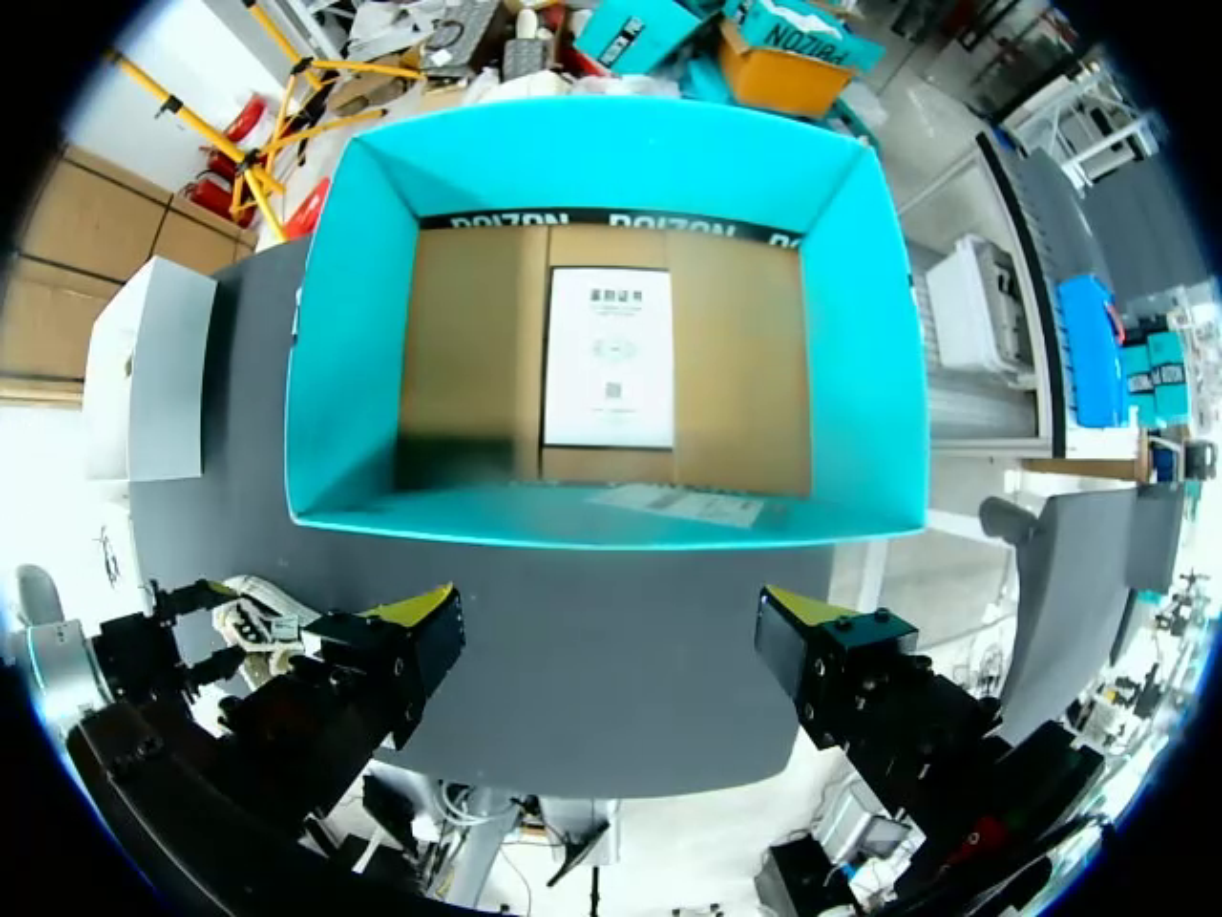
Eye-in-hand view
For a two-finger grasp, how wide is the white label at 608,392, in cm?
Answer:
11.1 cm.
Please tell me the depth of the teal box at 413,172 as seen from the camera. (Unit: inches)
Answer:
9.8 in.
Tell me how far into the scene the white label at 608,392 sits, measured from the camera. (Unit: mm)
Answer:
346 mm.
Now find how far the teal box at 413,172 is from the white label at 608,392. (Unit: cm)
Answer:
26.6 cm.
